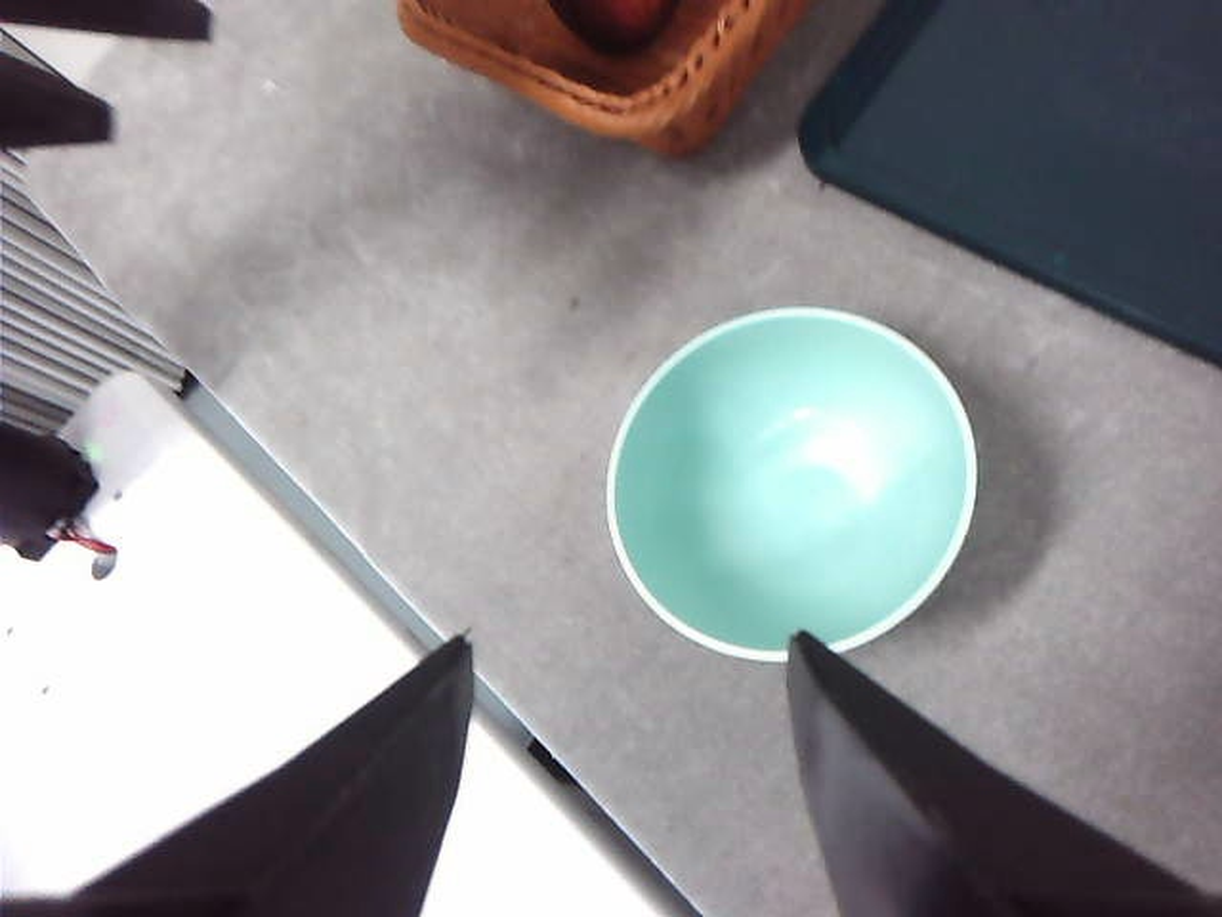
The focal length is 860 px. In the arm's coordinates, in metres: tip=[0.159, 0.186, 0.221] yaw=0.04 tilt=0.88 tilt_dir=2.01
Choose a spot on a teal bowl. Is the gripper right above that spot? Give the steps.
Teal bowl: at (791, 476)
Spot straight below the gripper: (874, 769)
Offset right in the picture ≈ -0.018 m
Offset up in the picture ≈ 0.107 m
Picture right, in the arm's axes = (cos(yaw), sin(yaw)) = (cos(0.04), sin(0.04)) = (0.999, 0.040)
Picture up, in the arm's axes = (-sin(yaw), cos(yaw)) = (-0.040, 0.999)
Move = offset right × picture right + offset up × picture up = -0.018 × (0.999, 0.040) + 0.107 × (-0.040, 0.999) = (-0.022, 0.106) m
Goal = tip + move = (0.159, 0.186) + (-0.022, 0.106) = (0.137, 0.292) m
Distance to move = √((-0.022)² + 0.106²) = 0.108 m
Lined up (within 0.02 m)? 0.108 ≥ 0.02, so no
